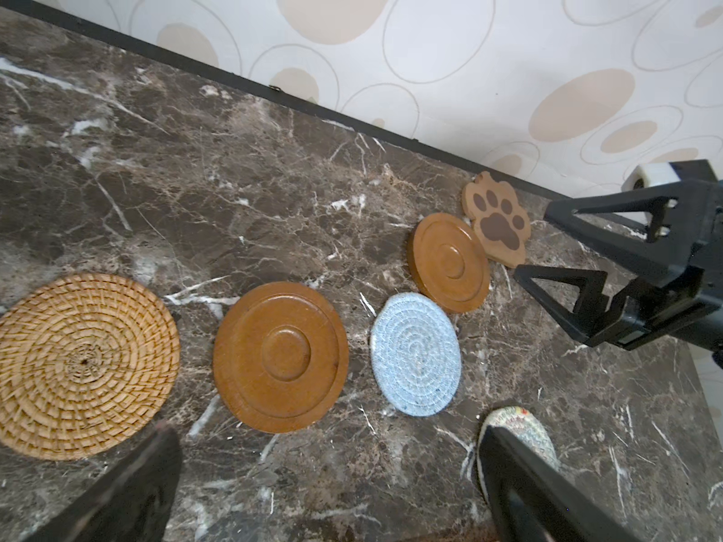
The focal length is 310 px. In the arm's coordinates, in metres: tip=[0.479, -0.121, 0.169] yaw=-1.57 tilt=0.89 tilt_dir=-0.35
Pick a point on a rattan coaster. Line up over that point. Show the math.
Rattan coaster: at (74, 372)
Where the gripper would land: (250, 417)
Gap right in the picture ≈ -0.111 m
Gap up in the picture ≈ 0.027 m
Picture right, in the arm's axes = (cos(yaw), sin(yaw)) = (cos(-1.57), sin(-1.57)) = (0.001, -1.000)
Picture up, in the arm's axes = (-sin(yaw), cos(yaw)) = (1.000, 0.001)
Move = gap right × picture right + gap up × picture up = -0.111 × (0.001, -1.000) + 0.027 × (1.000, 0.001) = (0.027, 0.111) m
New position = tip + move = (0.479, -0.121) + (0.027, 0.111) = (0.506, -0.010) m
Distance to move = √(0.027² + 0.111²) = 0.114 m
Lined up to begin with (within 0.02 m)? 0.114 ≥ 0.02, so no
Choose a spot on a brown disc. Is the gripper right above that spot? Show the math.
Brown disc: at (279, 365)
Where the gripper would land: (250, 417)
Gap right in the picture ≈ 0.020 m
Gap up in the picture ≈ 0.034 m
Picture right, in the arm's axes = (cos(yaw), sin(yaw)) = (cos(-1.57), sin(-1.57)) = (0.001, -1.000)
Picture up, in the arm's axes = (-sin(yaw), cos(yaw)) = (1.000, 0.001)
Move = gap right × picture right + gap up × picture up = 0.020 × (0.001, -1.000) + 0.034 × (1.000, 0.001) = (0.034, -0.020) m
New position = tip + move = (0.479, -0.121) + (0.034, -0.020) = (0.513, -0.141) m
Distance to move = √(0.034² + (-0.020)²) = 0.039 m
Lined up (within 0.02 m)? 0.039 ≥ 0.02, so no
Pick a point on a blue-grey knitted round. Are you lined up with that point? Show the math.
Blue-grey knitted round: at (415, 346)
Where the gripper would land: (250, 417)
Gap right in the picture ≈ 0.153 m
Gap up in the picture ≈ 0.053 m
Picture right, in the arm's axes = (cos(yaw), sin(yaw)) = (cos(-1.57), sin(-1.57)) = (0.001, -1.000)
Picture up, in the arm's axes = (-sin(yaw), cos(yaw)) = (1.000, 0.001)
Move = gap right × picture right + gap up × picture up = 0.153 × (0.001, -1.000) + 0.053 × (1.000, 0.001) = (0.053, -0.153) m
New position = tip + move = (0.479, -0.121) + (0.053, -0.153) = (0.532, -0.274) m
Distance to move = √(0.053² + (-0.153)²) = 0.162 m
Lined up (within 0.02 m)? 0.162 ≥ 0.02, so no
